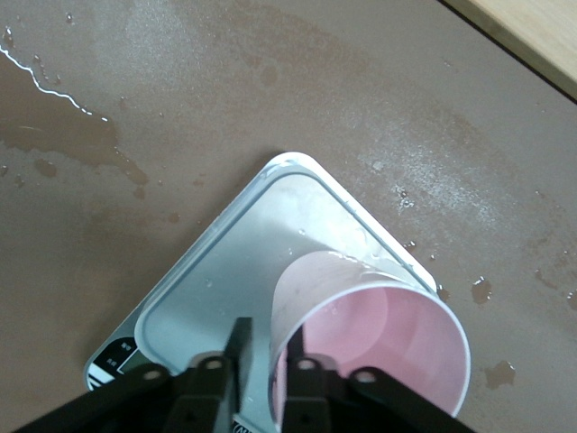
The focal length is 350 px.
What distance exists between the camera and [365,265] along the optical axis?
0.656 feet

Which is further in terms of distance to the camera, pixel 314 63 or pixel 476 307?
pixel 476 307

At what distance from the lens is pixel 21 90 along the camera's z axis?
0.199 meters

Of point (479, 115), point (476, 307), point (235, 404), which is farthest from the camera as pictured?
point (476, 307)

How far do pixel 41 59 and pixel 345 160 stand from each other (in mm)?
187

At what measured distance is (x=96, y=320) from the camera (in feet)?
0.753

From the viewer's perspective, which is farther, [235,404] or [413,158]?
[413,158]

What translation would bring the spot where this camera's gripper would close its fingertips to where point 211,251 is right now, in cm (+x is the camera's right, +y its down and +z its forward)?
(-3.4, -4.5, 3.0)

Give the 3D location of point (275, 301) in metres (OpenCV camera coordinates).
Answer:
(-0.009, 0.044, 0.191)

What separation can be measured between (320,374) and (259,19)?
7.64 inches

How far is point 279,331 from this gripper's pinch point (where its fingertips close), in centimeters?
2.7

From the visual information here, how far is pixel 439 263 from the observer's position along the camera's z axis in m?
0.244

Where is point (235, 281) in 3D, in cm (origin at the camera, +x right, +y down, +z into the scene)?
(-3.1, 3.5, 19.7)

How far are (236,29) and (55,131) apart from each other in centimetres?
12.3

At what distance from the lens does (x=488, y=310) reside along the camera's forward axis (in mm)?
255

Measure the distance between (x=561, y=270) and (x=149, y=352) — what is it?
0.289 metres

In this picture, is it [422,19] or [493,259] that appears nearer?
[422,19]

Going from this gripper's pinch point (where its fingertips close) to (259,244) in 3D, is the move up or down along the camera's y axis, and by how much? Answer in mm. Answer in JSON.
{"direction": "up", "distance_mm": 49}

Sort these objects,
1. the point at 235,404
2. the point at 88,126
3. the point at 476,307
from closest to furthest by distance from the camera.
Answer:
the point at 235,404 < the point at 88,126 < the point at 476,307

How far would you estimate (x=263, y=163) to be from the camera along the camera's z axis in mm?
221

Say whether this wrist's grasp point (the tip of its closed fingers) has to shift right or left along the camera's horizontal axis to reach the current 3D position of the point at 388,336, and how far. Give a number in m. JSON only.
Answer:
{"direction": "right", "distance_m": 0.066}

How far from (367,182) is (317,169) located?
39 millimetres

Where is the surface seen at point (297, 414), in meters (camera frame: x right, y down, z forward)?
(0.001, 0.049, 0.087)

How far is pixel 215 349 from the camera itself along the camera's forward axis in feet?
0.665

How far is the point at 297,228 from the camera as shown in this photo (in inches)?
7.86

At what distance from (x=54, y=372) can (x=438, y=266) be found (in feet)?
0.893

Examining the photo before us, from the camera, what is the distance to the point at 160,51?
0.663ft
